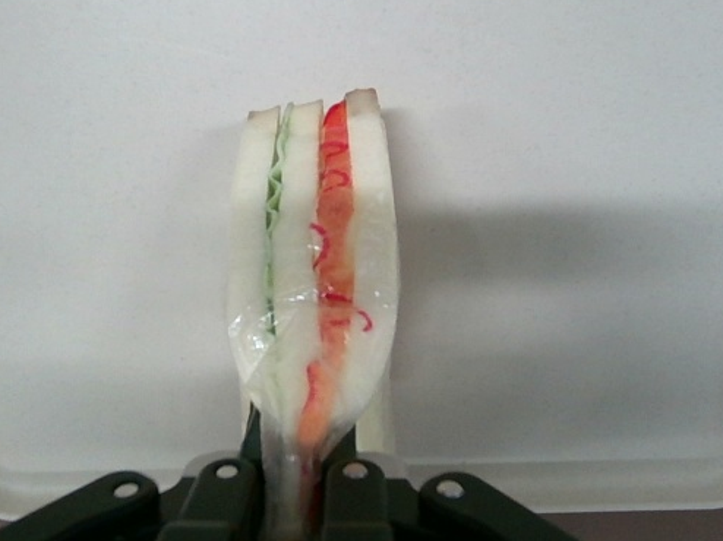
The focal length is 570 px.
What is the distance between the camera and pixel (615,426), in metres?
0.257 m
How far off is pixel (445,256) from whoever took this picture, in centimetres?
23.7 cm
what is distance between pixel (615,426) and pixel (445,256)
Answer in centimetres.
11.0 cm
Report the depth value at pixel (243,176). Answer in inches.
6.4 in
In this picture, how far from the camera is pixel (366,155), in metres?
0.163 m
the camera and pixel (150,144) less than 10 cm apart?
No
